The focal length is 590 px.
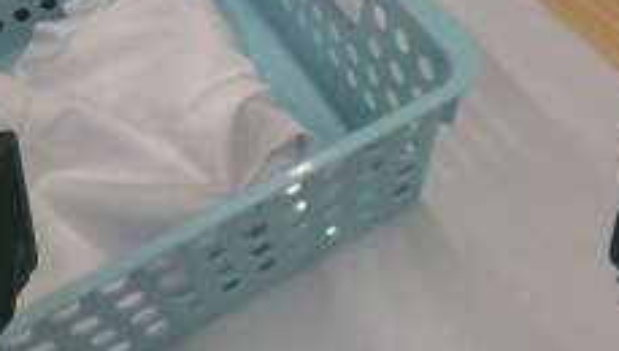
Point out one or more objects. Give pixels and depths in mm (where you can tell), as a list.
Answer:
- basket (358,41): 244 mm
- garment (144,109)

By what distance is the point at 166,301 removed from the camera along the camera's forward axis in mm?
193

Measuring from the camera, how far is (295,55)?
0.301m

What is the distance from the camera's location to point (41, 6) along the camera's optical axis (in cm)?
30.4

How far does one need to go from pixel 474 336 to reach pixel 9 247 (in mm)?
185

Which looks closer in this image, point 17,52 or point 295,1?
point 295,1

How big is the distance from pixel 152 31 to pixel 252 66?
2.19 inches

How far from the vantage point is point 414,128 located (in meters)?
0.195

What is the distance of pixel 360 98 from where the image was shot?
26.2cm

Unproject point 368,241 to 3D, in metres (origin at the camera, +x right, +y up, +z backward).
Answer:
(0.024, -0.027, -0.247)

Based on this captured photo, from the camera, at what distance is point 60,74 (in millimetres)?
291

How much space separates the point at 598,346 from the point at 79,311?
0.593 feet

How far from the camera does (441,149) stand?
0.268m

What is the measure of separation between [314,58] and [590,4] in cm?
16.9

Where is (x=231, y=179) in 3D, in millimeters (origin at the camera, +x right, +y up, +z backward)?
(-34, -2, -256)

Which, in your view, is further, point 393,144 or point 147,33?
point 147,33

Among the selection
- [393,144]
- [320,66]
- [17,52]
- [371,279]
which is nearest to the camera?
[393,144]

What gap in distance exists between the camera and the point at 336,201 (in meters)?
0.205
